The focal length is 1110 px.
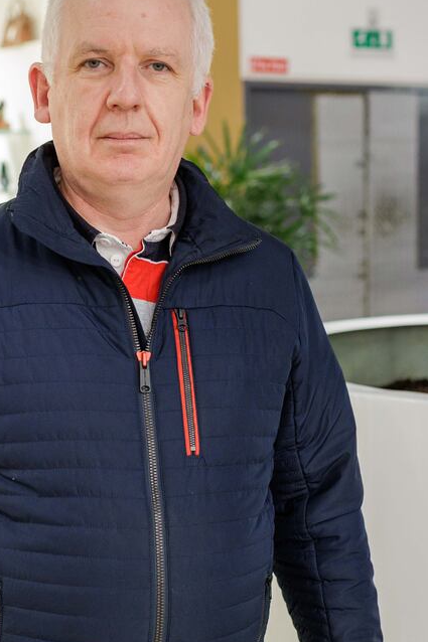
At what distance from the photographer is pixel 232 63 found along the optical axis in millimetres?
6725

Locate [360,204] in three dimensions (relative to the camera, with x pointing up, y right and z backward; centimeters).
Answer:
(81, 102, -781)

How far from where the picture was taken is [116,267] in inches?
53.3

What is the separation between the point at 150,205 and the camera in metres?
1.35

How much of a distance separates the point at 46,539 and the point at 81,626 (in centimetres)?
10

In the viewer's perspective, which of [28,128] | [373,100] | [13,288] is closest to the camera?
[13,288]

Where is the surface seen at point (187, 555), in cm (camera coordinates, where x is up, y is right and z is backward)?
(-27, -3, -127)

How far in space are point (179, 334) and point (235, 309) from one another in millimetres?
91

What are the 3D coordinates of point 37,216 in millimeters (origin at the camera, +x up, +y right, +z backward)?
(121, -205, -1281)

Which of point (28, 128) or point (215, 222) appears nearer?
point (215, 222)

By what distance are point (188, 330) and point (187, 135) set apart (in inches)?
10.5

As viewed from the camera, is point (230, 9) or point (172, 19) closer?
point (172, 19)

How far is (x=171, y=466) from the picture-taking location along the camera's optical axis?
4.15 ft

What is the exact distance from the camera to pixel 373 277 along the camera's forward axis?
789 cm

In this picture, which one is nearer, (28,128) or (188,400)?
(188,400)

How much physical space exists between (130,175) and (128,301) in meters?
0.15

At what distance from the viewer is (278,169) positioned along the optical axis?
538 centimetres

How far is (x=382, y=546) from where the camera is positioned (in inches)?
69.2

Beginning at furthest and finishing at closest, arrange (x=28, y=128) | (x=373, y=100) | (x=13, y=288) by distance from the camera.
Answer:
(x=373, y=100)
(x=28, y=128)
(x=13, y=288)

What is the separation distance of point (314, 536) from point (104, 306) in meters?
0.44

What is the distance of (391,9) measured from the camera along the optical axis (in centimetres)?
764

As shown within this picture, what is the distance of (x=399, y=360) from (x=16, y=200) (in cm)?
139

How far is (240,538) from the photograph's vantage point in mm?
1325
